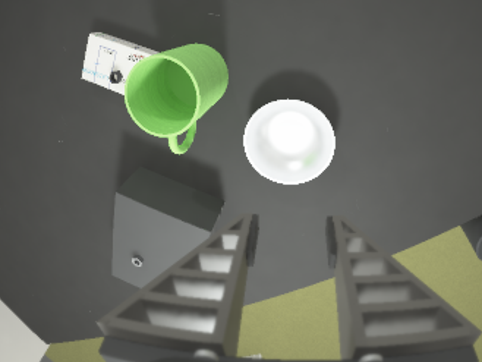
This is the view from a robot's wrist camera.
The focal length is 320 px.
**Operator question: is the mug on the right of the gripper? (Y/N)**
N

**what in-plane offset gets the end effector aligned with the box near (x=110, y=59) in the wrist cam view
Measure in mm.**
left 244, up 26

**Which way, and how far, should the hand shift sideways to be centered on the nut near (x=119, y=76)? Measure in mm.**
left 227

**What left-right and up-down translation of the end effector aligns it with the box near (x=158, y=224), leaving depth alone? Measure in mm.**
left 183, down 188

